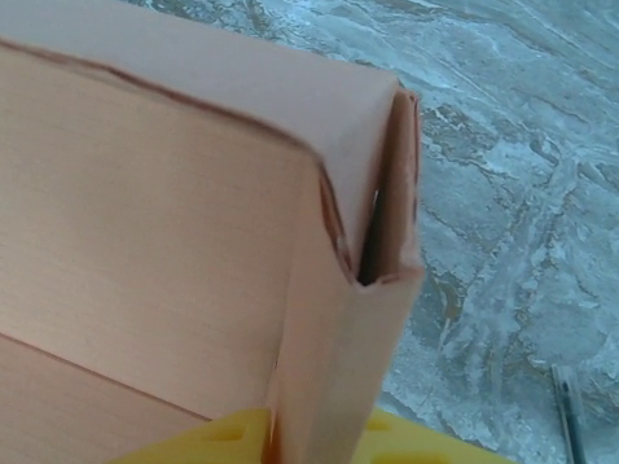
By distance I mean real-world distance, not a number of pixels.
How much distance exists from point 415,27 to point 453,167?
12.3cm

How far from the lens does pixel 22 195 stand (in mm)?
102

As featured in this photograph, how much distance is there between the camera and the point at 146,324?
0.115 m

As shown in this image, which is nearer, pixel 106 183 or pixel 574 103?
pixel 106 183

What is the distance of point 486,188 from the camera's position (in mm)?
358

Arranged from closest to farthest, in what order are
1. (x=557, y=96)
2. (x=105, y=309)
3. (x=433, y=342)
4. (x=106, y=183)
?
1. (x=106, y=183)
2. (x=105, y=309)
3. (x=433, y=342)
4. (x=557, y=96)

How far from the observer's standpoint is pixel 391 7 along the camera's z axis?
0.400 m

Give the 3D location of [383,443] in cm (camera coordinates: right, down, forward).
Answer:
(1.1, 3.1, 7.4)

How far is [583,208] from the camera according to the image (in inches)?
14.62

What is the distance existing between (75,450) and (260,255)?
7.1 cm

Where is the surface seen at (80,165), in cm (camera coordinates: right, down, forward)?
(-4.3, -1.3, 9.4)

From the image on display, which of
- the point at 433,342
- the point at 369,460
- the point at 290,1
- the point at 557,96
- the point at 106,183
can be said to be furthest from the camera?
the point at 557,96

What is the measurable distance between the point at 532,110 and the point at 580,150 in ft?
0.154

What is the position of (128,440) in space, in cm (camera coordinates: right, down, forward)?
(-4.5, 5.2, 12.3)

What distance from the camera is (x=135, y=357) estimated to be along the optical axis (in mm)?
123

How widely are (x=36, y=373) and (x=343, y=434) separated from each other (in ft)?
0.343

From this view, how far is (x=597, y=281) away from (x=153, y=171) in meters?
0.348

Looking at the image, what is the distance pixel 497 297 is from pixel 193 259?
0.901ft

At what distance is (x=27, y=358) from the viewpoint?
0.130 metres

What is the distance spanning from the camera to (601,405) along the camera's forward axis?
1.045 feet

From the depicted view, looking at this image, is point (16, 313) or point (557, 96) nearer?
point (16, 313)

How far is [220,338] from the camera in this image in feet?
0.361

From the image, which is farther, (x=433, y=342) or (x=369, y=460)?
(x=433, y=342)
